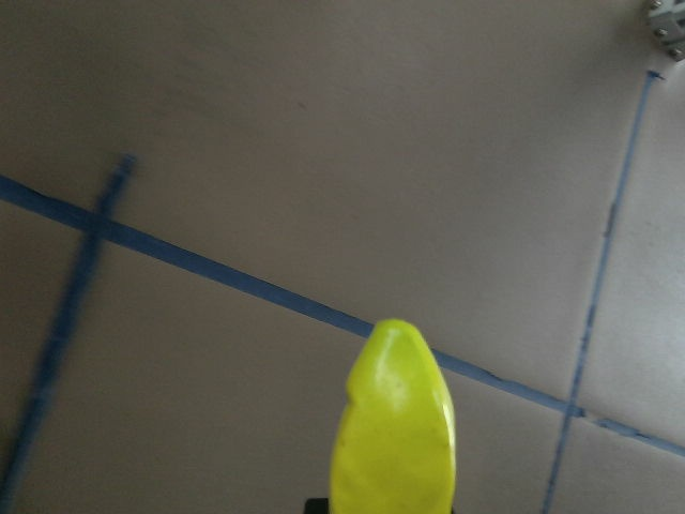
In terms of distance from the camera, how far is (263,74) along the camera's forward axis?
0.875 ft

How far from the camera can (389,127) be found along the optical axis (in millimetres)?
289

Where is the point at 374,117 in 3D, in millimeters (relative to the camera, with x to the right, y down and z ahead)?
(18, -82, 286)

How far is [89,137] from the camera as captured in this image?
0.771 feet

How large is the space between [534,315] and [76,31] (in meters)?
0.296

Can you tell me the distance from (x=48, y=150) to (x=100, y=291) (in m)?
0.069

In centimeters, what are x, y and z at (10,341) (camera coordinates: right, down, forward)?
(-14.5, 3.5, 21.6)

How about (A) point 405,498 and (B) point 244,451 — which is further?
(B) point 244,451

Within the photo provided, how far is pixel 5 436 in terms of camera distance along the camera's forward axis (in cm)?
21.3

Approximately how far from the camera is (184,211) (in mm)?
246

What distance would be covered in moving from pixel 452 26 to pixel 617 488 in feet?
1.106

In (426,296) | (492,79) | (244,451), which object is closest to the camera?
(244,451)

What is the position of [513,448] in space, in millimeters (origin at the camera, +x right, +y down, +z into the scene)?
(107, 119, 314)

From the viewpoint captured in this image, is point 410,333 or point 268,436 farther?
point 268,436

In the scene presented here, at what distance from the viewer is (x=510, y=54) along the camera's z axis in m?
0.324

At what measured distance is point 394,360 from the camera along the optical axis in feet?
0.428

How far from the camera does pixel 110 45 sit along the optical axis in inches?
9.55

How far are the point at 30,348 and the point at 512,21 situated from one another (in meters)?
0.335

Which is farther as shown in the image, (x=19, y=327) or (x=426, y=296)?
(x=426, y=296)

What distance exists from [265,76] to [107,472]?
0.210 meters

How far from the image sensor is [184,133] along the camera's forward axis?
0.250 m

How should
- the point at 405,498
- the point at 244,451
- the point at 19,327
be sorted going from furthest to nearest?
the point at 244,451, the point at 19,327, the point at 405,498

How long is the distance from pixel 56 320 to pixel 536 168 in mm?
288
